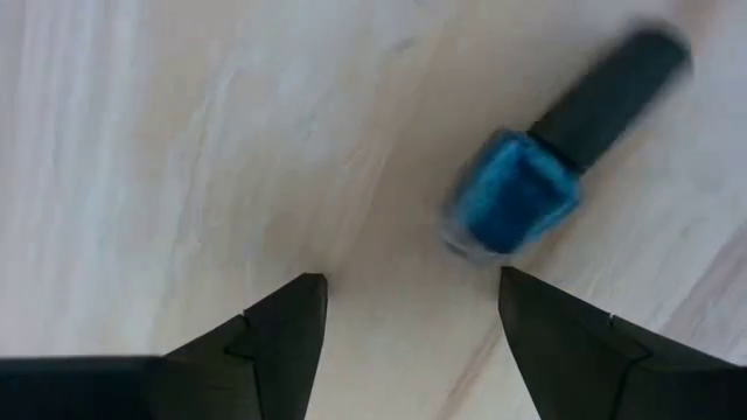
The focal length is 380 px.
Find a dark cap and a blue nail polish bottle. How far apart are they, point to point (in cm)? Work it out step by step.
Dark cap: pixel (607, 98), depth ≈ 8.7 cm
Blue nail polish bottle: pixel (514, 208), depth ≈ 9.1 cm
Difference in the image plane ≈ 3.3 cm
Depth difference = 9.1 - 8.7 = 0.4 cm
Straight-line distance = √(difference in the image plane² + depth difference²) = √(3.3² + 0.4²) = 3.3 cm
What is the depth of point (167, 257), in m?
0.103
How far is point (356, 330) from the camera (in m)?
0.109
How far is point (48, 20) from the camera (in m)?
0.085
